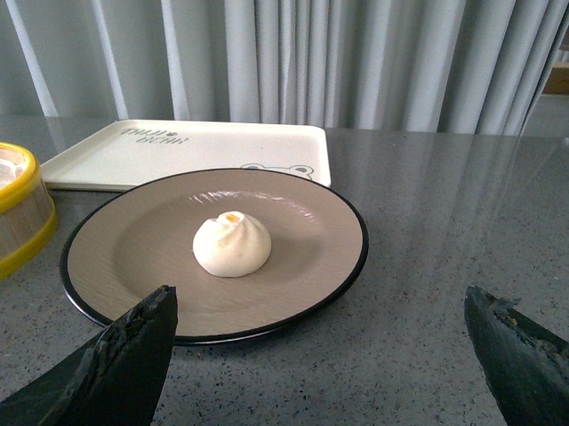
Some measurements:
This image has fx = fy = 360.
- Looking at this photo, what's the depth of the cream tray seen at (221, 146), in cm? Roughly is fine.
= 57
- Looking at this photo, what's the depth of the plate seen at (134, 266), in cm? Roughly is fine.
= 27
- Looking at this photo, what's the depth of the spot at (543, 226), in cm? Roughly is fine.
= 38
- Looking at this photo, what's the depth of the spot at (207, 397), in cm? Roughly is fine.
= 21
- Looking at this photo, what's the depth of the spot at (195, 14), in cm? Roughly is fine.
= 61
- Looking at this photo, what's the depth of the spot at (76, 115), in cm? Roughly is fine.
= 74
